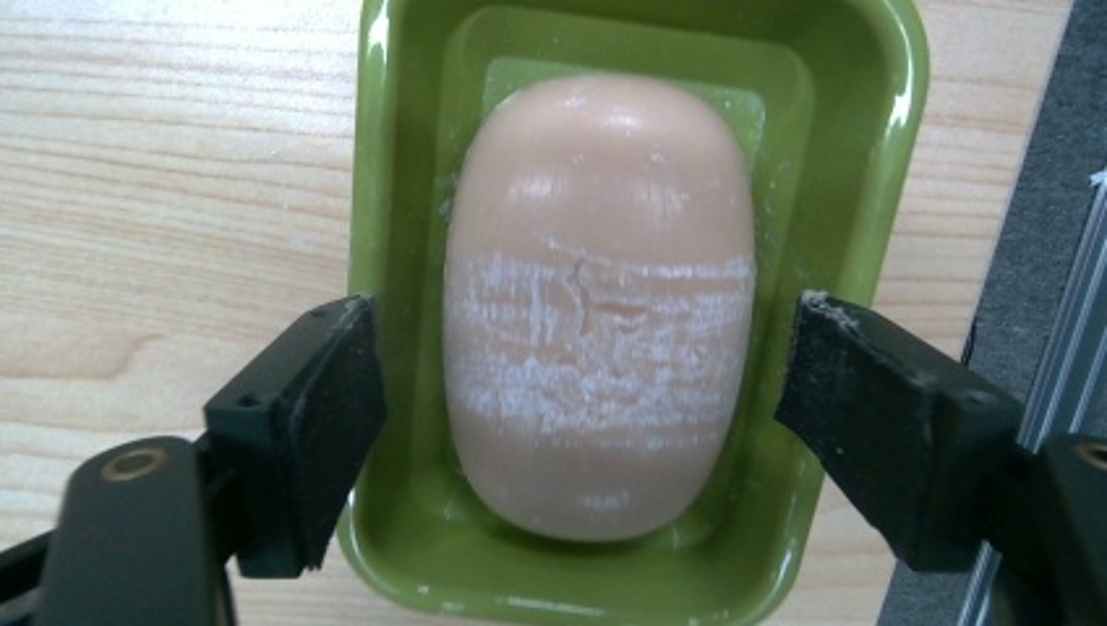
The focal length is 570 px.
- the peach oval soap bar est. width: 4.7 cm
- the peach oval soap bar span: 7.7 cm
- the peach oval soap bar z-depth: 8.4 cm
